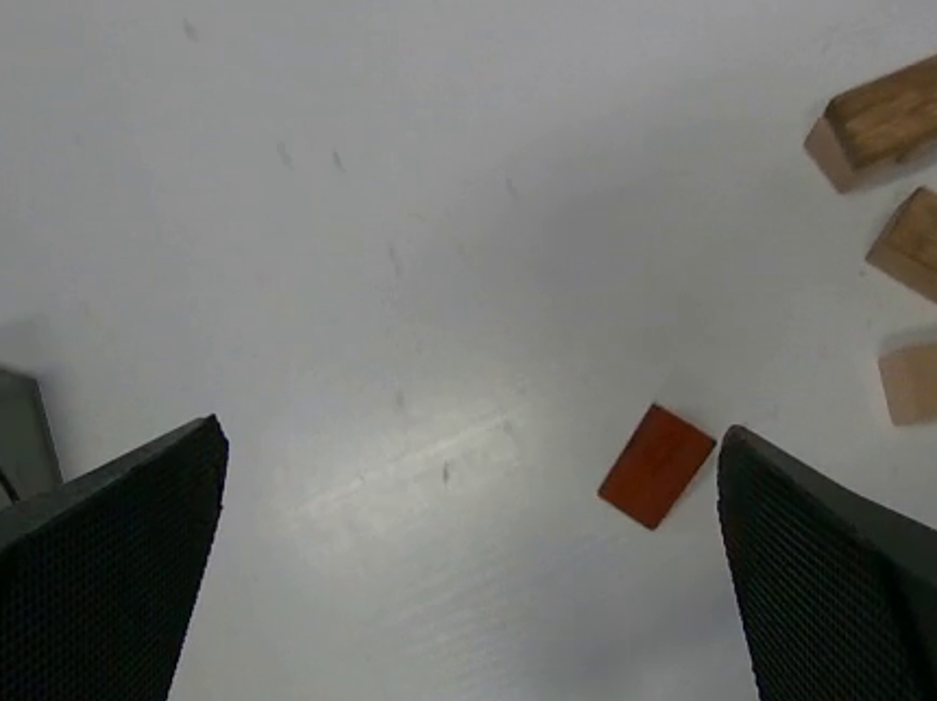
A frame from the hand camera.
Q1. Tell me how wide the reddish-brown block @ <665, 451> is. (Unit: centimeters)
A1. Approximately 2.9 centimetres.

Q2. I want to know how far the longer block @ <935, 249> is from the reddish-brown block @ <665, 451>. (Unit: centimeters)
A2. Approximately 13.9 centimetres.

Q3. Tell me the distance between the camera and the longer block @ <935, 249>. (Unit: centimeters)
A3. Approximately 34.9 centimetres.

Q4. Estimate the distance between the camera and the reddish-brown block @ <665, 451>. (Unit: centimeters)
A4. Approximately 34.6 centimetres.

